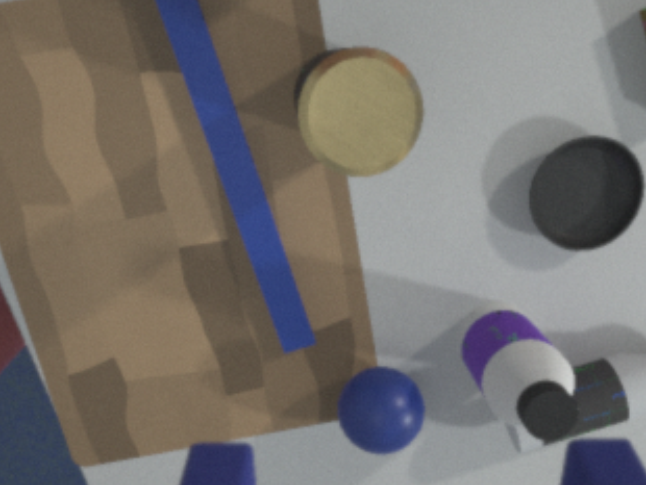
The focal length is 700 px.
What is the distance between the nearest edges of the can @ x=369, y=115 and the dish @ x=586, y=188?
about 101 mm
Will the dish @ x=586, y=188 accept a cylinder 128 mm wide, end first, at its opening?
nope
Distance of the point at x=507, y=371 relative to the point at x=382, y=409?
about 81 mm
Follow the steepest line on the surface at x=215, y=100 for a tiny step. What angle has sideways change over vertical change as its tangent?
about 89 degrees
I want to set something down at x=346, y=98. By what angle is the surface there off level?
about 0 degrees
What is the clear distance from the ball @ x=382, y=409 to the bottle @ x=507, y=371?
about 34 mm
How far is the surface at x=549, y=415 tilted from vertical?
about 90 degrees
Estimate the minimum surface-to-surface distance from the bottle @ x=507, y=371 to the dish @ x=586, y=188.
about 49 mm
